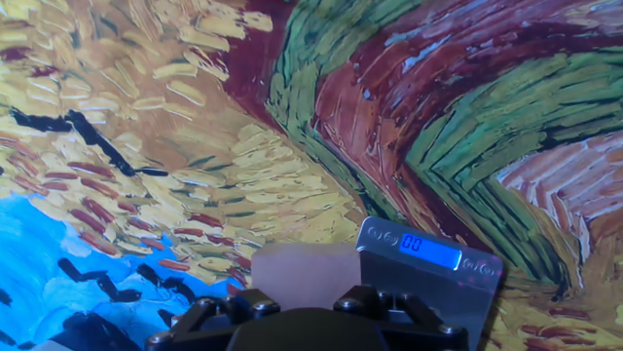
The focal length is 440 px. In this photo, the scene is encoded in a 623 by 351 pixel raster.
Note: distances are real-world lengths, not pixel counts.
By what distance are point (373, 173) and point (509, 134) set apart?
103mm

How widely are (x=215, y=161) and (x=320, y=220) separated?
93 millimetres

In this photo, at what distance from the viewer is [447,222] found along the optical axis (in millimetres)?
329

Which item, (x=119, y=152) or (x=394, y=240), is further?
(x=119, y=152)

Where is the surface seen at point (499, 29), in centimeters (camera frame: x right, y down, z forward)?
(13.6, -10.4, 32.6)

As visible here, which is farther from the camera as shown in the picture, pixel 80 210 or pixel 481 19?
pixel 80 210

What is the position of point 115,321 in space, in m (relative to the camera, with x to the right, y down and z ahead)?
(-0.156, 0.117, 0.346)

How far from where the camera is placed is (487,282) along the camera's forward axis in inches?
12.36

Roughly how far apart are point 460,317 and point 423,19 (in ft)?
0.72

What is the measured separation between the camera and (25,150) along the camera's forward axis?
1.152 ft

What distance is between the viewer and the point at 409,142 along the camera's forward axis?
1.084 ft

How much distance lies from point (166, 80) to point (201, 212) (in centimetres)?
10.5

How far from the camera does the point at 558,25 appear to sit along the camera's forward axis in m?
0.32

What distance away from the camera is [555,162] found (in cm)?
32.3

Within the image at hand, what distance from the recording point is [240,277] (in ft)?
1.11

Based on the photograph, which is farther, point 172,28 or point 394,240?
point 172,28

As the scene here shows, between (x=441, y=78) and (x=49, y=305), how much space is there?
1.156ft

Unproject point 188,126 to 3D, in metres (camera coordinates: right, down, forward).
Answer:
(-0.098, -0.035, 0.341)

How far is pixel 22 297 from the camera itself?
35.1 centimetres

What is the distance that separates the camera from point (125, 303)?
0.34 metres

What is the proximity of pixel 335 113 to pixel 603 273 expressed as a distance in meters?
0.23
